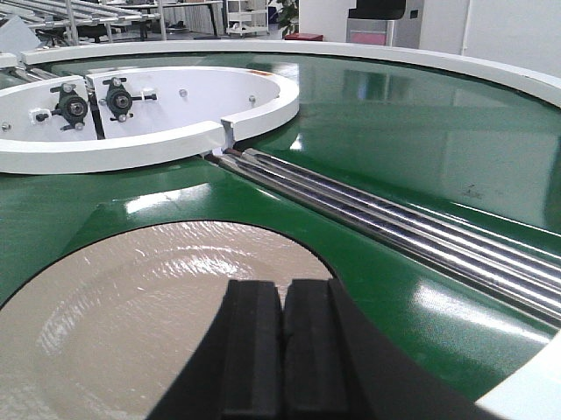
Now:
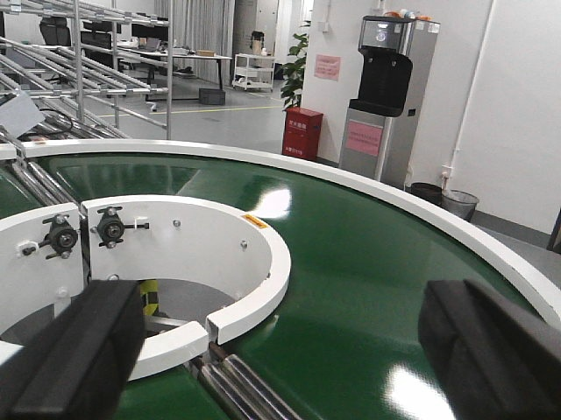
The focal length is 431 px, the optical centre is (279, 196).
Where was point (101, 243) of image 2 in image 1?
[112, 118]
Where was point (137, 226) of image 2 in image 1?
[144, 97]
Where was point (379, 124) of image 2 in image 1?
[382, 30]
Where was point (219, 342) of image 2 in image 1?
[236, 139]
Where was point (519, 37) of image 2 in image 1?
out of view
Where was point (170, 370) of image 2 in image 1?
[190, 159]
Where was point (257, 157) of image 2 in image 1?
[257, 45]
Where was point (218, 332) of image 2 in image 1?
[233, 127]
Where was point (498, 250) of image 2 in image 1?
[513, 70]
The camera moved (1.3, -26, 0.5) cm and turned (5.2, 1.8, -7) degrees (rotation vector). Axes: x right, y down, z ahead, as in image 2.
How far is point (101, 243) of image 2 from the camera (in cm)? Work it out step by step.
Same point in image 1: (112, 118)
Lens distortion: small
With the camera's turn undone = (112, 118) rotated by (-5.2, -1.8, 7) degrees = (107, 137)
Disparity in y = 137 - 243 = -106 px
Pixels from centre = 137 - 196 = -59 px
Depth = (focal length * move down - pixels from centre * move ahead) / disparity = (431 * (-26) - (-59) * 0.5) / (-106) = (-11206 - (-29.5)) / (-106) = -11176.5 / (-106) = 105.4 cm
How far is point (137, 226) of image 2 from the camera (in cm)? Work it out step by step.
Same point in image 1: (144, 97)
Lens distortion: small
With the camera's turn undone = (144, 97) rotated by (-5.2, -1.8, 7) degrees = (142, 120)
Disparity in y = 120 - 226 = -106 px
Pixels from centre = 120 - 196 = -76 px
Depth = (focal length * move down - pixels from centre * move ahead) / disparity = (431 * (-26) - (-76) * 0.5) / (-106) = (-11206 - (-38)) / (-106) = -11168 / (-106) = 105.4 cm
